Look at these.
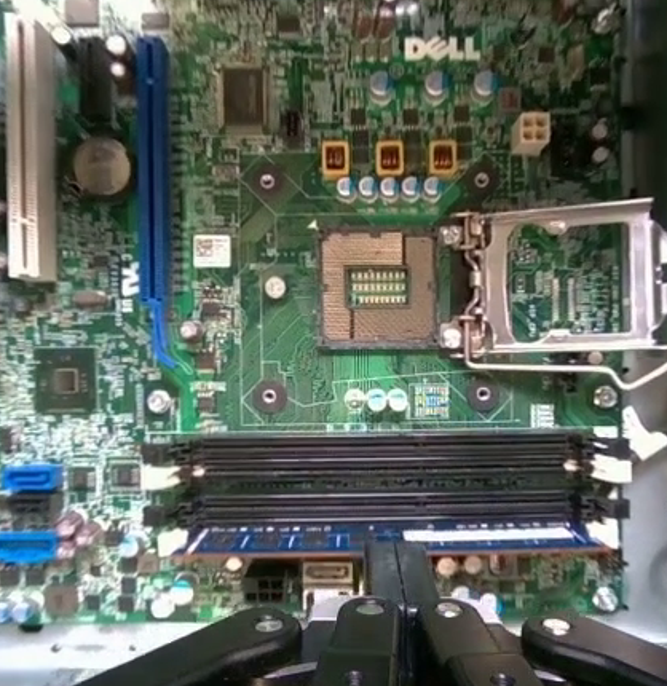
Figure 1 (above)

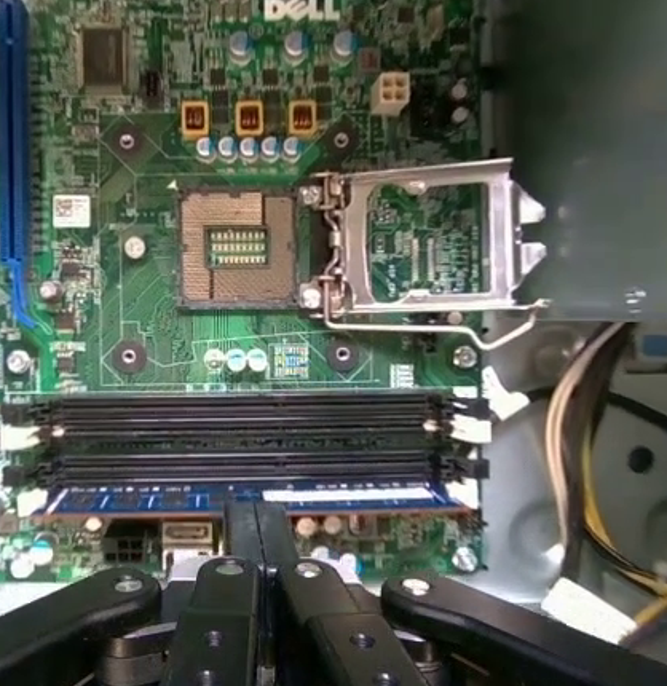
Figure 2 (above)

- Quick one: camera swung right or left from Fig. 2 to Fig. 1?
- left
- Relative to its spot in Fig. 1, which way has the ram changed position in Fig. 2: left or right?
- left
